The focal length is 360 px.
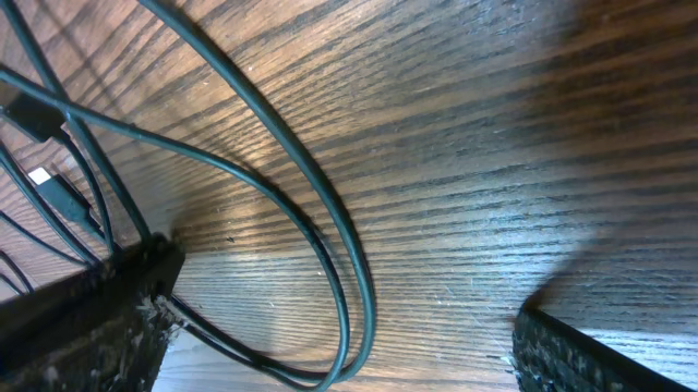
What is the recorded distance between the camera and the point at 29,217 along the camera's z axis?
246mm

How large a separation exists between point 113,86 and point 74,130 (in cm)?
3.5

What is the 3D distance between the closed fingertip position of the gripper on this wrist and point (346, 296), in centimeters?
3.3

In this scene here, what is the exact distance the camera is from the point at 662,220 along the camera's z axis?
68 millimetres

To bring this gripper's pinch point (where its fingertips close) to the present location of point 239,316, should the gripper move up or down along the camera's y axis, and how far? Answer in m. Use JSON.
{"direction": "down", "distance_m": 0.027}

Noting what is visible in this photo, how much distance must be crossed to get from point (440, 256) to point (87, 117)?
0.136 m

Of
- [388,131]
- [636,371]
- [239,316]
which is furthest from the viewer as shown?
[239,316]

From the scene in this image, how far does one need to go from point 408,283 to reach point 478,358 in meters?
0.035

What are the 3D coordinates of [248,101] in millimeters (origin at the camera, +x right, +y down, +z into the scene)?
(-27, -25, 96)

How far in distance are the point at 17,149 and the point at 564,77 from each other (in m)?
0.252

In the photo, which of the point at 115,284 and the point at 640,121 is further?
the point at 115,284

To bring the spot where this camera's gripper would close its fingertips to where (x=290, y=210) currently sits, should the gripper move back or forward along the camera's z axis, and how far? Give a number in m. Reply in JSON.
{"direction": "forward", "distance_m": 0.019}

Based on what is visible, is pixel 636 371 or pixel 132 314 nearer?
pixel 636 371

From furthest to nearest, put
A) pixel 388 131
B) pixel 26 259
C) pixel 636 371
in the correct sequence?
pixel 26 259 → pixel 388 131 → pixel 636 371

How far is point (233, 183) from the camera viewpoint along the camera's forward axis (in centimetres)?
12.2

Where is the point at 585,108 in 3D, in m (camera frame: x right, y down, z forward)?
(0.043, -0.016, 0.064)

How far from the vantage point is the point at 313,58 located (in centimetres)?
8.3

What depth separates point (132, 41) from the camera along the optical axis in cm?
10.7

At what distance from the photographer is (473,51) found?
0.067 meters

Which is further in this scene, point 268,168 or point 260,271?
point 260,271

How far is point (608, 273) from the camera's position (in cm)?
7.9

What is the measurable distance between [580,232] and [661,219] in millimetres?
14

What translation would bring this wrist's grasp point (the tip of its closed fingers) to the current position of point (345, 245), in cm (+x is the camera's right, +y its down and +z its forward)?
(0.0, -1.9, 1.6)

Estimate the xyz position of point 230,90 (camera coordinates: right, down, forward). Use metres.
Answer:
(-0.033, -0.029, 0.100)

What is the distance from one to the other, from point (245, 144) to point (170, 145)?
33mm

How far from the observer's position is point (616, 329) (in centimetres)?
8.5

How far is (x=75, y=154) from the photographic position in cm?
15.4
